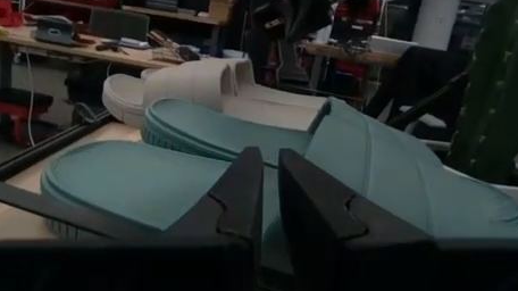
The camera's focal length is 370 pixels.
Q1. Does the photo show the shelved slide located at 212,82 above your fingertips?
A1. Yes.

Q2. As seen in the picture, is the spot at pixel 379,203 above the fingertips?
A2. No.

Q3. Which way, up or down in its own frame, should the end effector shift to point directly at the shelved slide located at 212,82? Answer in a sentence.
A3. In the tool frame, the vertical direction toward the shelved slide located at 212,82 is down.

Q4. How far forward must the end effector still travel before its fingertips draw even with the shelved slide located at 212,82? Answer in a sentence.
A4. The approach depth from the fingertips to the shelved slide located at 212,82 is about 21.8 centimetres.

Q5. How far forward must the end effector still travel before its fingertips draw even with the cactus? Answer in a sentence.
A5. The approach depth from the fingertips to the cactus is about 28.6 centimetres.

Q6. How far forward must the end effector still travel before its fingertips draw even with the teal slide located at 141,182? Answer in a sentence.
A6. The approach depth from the fingertips to the teal slide located at 141,182 is about 5.9 centimetres.

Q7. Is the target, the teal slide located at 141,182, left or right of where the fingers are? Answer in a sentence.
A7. Compared with the jaws, the teal slide located at 141,182 is off to the left.

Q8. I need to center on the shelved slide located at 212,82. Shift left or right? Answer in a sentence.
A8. The side of the gripper that the shelved slide located at 212,82 is on is the left.

